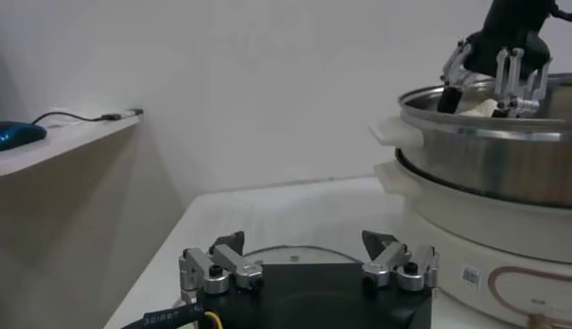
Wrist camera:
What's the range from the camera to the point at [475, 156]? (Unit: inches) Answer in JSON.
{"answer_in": 10.4}
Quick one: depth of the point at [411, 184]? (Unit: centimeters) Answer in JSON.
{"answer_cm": 33.8}
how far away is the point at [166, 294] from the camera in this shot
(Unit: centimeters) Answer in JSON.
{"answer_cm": 40.6}
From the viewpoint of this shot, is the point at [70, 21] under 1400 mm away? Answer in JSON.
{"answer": true}
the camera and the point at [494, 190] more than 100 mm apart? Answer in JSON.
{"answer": true}
